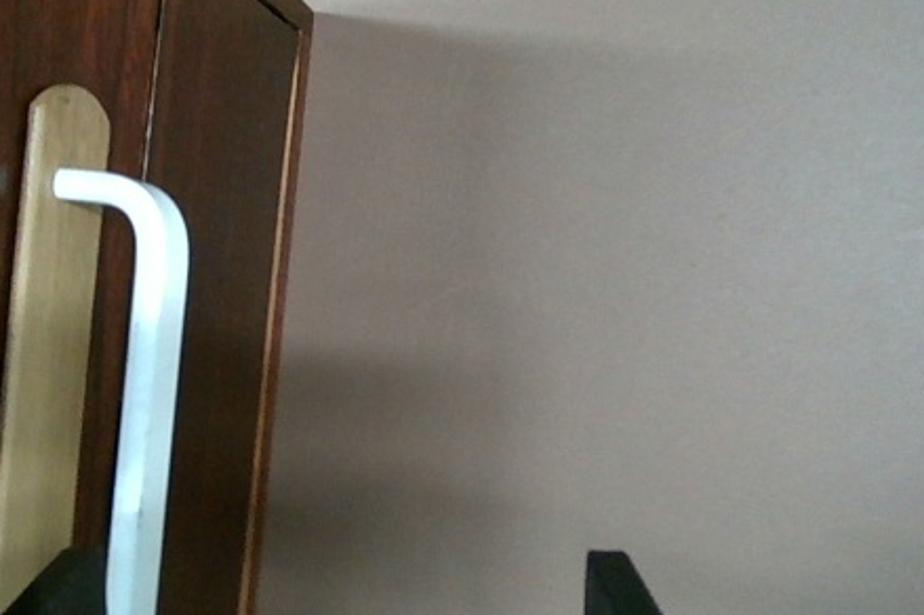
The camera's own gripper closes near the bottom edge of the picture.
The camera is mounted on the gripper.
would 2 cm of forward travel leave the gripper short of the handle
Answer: Yep
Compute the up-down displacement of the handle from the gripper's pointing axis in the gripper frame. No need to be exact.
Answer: Looks like 8 cm up.
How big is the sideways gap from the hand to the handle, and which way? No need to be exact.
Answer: 5 cm left, more or less.
